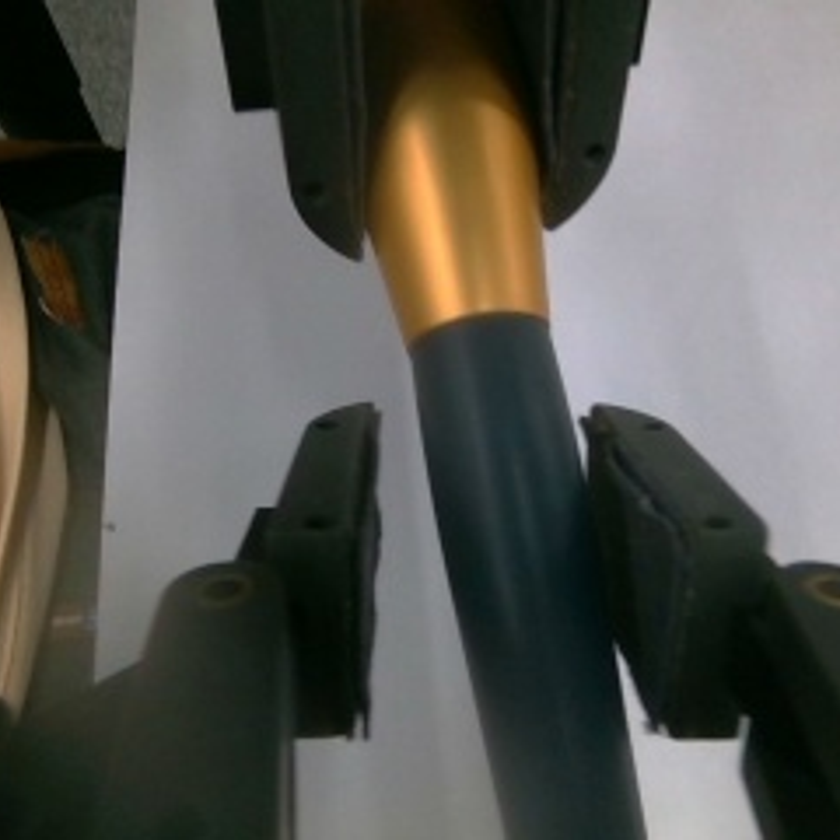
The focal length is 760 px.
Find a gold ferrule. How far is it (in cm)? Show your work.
Position in the image: (456, 173)
Endpoints: (372, 172), (532, 160)
Size in pixels = sqrt((532 - 372)^2 + (172 - 160)^2) = 160 px
Physical size: about 2.0 cm
Depth = focal length * physical size / size in pixels = 760 * 2.0 / 160 = 9.5 cm
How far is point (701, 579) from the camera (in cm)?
6.8
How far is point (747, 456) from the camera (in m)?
0.173
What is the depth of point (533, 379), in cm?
8.3
